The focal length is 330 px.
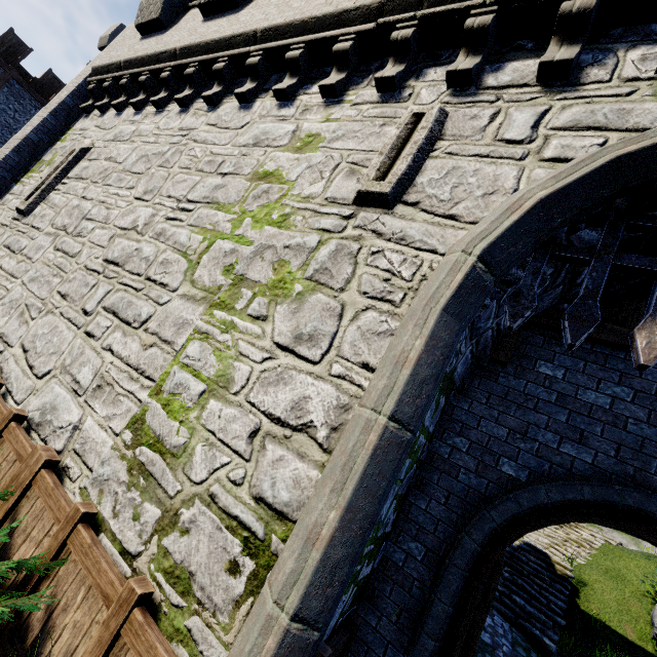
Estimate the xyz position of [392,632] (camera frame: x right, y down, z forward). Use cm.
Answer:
(77, 363, 392)

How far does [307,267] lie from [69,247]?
526cm

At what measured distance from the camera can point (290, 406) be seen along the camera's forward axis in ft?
9.57

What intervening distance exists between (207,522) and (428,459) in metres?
3.08

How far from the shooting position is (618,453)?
3.92 metres

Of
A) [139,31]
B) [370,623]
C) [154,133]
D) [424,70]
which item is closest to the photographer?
[370,623]

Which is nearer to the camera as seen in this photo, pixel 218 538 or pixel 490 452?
pixel 218 538

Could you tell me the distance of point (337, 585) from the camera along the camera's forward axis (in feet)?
6.90

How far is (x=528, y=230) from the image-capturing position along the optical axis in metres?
2.69

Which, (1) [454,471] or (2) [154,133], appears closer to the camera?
(1) [454,471]

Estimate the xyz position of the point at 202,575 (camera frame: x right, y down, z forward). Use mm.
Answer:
(-967, 1899, 2527)

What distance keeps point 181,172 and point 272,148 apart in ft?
6.22

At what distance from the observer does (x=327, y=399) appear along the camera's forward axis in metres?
2.81

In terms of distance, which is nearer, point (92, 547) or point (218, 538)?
point (218, 538)

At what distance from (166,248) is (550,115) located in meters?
4.99

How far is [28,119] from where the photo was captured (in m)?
19.6

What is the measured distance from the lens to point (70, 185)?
24.8 ft

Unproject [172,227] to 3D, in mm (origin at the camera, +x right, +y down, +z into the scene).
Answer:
(-2404, -1563, 5078)

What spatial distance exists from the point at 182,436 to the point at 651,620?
663 inches

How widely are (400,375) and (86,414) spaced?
12.3ft

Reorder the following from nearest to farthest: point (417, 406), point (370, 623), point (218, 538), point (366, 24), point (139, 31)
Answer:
point (417, 406) → point (218, 538) → point (370, 623) → point (366, 24) → point (139, 31)

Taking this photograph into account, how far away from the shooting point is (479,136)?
3564 mm

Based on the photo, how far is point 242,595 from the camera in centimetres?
236
